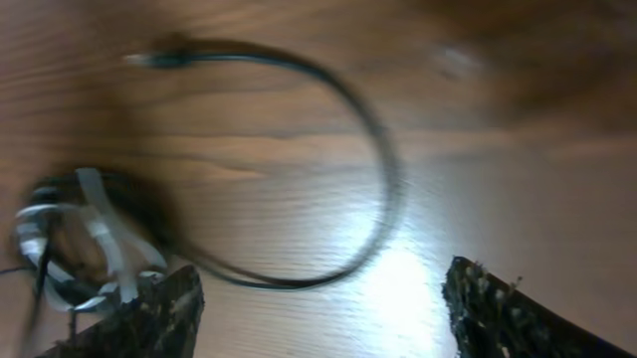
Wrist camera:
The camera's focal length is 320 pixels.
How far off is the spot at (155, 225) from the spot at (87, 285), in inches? 3.6
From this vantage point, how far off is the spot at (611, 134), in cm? 12.4
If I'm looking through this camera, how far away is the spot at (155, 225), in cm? 23.3
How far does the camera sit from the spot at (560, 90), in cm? 12.5
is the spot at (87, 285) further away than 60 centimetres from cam no
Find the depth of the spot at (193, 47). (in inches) 7.0
